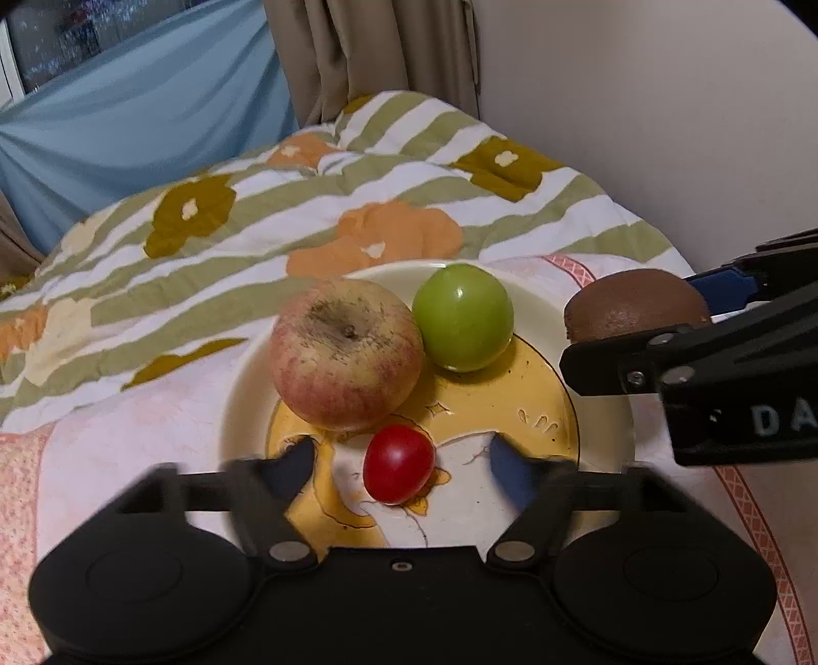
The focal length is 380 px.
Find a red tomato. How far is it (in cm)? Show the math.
Position in the image: (399, 460)
Opposite edges: (378, 501), (414, 430)
Size in pixels = sqrt((414 - 378)^2 + (501 - 430)^2) = 80 px
Physical size ≈ 3.5 cm
Distance from the camera = focal length * physical size / size in pixels = 380 * 3.5 / 80 = 16.6 cm
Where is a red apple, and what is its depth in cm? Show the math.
Position in the image: (345, 342)
Opposite edges: (276, 389), (413, 321)
Size in pixels = sqrt((413 - 276)^2 + (389 - 321)^2) = 153 px
Physical size ≈ 6.7 cm
Distance from the camera = focal length * physical size / size in pixels = 380 * 6.7 / 153 = 16.6 cm
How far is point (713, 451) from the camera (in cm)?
5.6
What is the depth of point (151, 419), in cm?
21.8
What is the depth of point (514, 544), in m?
0.06
